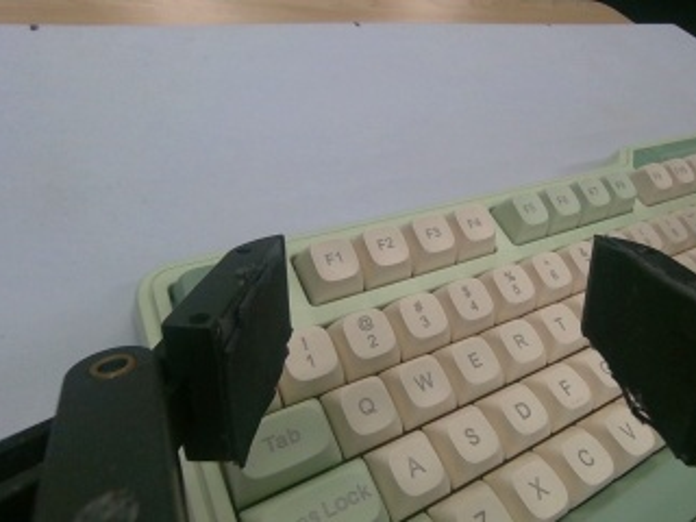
### Distance from camera to the surface at (314,303): does it exceed 19 cm?
[A] No
[B] Yes
A

### Distance from camera to the surface at (453,477): does it exceed 21 cm?
[A] Yes
[B] No
B

### Distance from camera to the surface at (629,105): does it exceed 20 cm?
[A] No
[B] Yes
B

### Distance from camera to the surface at (444,242): does it exceed 7.6 cm?
[A] No
[B] Yes
B

